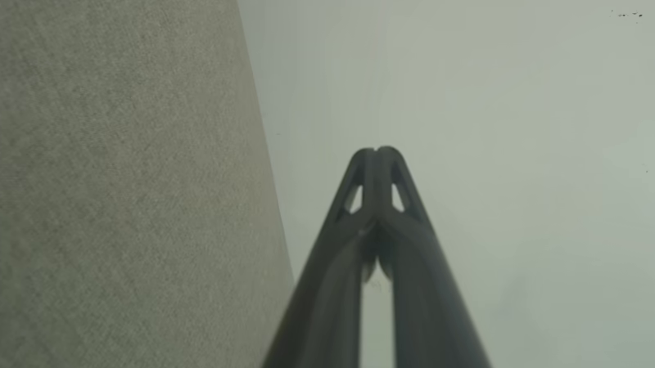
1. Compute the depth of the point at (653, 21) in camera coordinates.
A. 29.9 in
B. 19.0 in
B
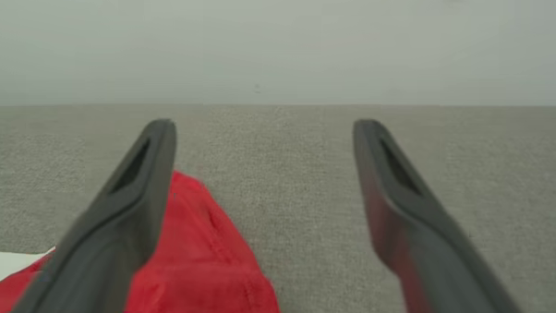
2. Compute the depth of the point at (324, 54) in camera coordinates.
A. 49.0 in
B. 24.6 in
B
